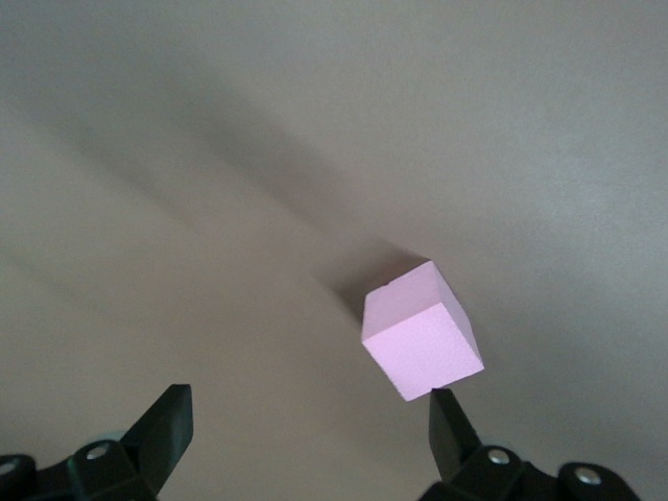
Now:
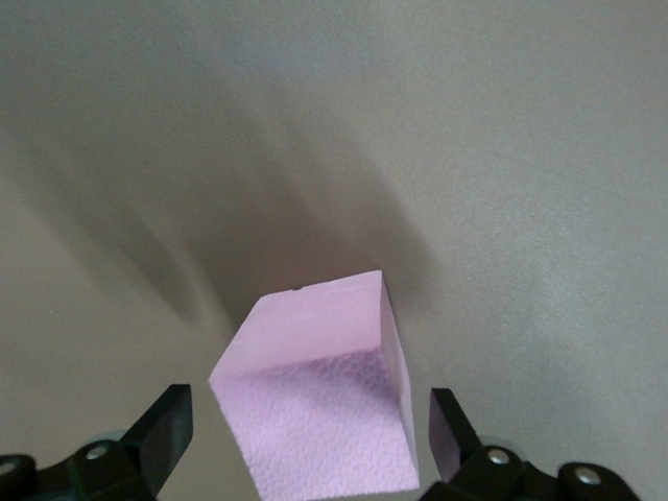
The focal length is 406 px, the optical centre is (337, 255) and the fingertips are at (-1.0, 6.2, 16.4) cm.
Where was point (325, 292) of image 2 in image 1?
[403, 282]
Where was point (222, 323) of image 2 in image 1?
[349, 316]
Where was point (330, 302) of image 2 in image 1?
[408, 287]
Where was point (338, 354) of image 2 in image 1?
[423, 312]
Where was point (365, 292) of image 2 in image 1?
[426, 276]
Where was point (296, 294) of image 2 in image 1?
[387, 288]
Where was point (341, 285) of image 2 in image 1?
[411, 275]
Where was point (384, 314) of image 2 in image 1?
[441, 286]
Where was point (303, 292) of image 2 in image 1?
[391, 285]
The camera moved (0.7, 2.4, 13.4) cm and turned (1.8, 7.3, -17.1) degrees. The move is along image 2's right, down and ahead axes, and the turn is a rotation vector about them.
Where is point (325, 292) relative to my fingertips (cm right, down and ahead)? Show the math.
In image 1: (403, 282)
Lens distortion: small, but there's too little parallax to triangulate reliably
Estimated depth: about 16.6 cm
Right of the camera = (x - centre x) * depth / focal length = (325 - 337) * 16.6 / 406 = -0.5 cm
Down from the camera = (y - centre y) * depth / focal length = (292 - 255) * 16.6 / 406 = 1.5 cm
Offset = (right, down, depth) - fingertips = (-0.5, 1.5, 16.6) - (-1.0, 6.2, 16.4) = (0.5, -4.7, 0.2) cm
Is that point where the fingertips would close? no
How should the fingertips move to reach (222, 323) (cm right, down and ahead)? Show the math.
In image 1: (349, 316)
Lens distortion: small
Corrected for the turn = (349, 316) rotated by (-1.8, -7.3, 17.1) degrees = (277, 323)
Parallax in x = 277 - 222 = 55 px
Pixels from centre = 277 - 337 = -60 px
Depth = (focal length * move right - pixels from centre * move ahead) / parallax = (406 * 0.7 - (-60) * 13.4) / 55 = (284.2 - (-804)) / 55 = 1088.2 / 55 = 19.8 cm
Right of the camera = (x - centre x) * depth / focal length = (222 - 337) * 19.8 / 406 = -5.6 cm
Down from the camera = (y - centre y) * depth / focal length = (323 - 255) * 19.8 / 406 = 3.3 cm
Offset = (right, down, depth) - fingertips = (-5.6, 3.3, 19.8) - (-1.0, 6.2, 16.4) = (-4.6, -2.9, 3.4) cm
Is that point where the fingertips would close? no
